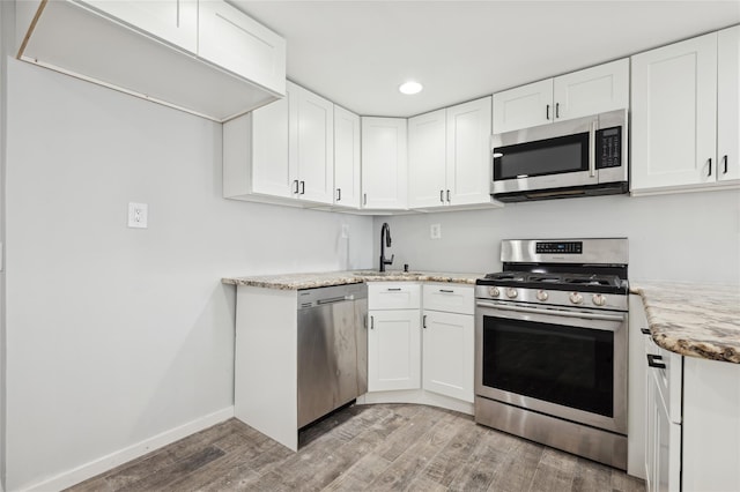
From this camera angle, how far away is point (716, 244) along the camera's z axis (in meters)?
2.04

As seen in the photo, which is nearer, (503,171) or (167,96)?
(167,96)

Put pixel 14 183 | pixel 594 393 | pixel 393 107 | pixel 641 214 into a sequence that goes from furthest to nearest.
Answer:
pixel 393 107 → pixel 641 214 → pixel 594 393 → pixel 14 183

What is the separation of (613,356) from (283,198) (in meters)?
2.11

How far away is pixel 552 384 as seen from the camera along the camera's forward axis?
2.00 m

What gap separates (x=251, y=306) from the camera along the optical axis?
2.25 meters

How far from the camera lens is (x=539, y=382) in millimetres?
2043

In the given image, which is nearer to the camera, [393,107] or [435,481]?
[435,481]

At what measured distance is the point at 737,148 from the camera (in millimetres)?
1766

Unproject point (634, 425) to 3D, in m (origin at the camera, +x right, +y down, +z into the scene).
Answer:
(1.33, 0.91, 1.77)

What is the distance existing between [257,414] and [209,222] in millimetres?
1248

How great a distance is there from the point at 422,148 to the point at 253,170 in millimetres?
1438

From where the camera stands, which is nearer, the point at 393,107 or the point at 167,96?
the point at 167,96

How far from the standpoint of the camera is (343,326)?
7.54 ft

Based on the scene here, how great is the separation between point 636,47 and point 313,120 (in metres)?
2.00

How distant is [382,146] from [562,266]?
5.49ft

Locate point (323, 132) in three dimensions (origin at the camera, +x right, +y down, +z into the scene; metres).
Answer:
(-0.35, -0.85, 2.60)

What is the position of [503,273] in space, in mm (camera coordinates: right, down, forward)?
(958, 195, 2516)

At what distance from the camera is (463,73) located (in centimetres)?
227

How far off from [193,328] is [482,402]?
1.87m

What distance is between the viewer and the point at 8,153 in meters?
1.50

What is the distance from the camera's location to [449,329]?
243 cm

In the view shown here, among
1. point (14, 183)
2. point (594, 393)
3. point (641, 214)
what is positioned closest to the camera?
point (14, 183)
